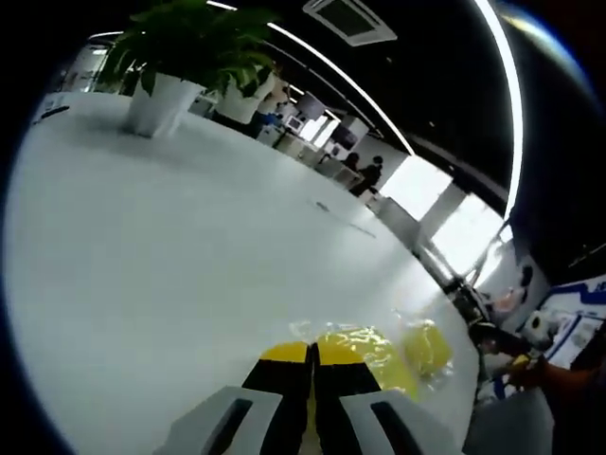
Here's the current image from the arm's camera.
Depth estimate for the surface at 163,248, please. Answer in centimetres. approximately 13.2 centimetres
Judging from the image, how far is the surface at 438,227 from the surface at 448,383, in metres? approximately 4.977 metres
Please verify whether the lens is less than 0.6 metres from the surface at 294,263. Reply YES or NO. YES
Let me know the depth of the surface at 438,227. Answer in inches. approximately 166.6 inches
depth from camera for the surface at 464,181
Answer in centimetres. approximately 371.4 centimetres
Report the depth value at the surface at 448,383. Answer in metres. approximately 0.221 metres
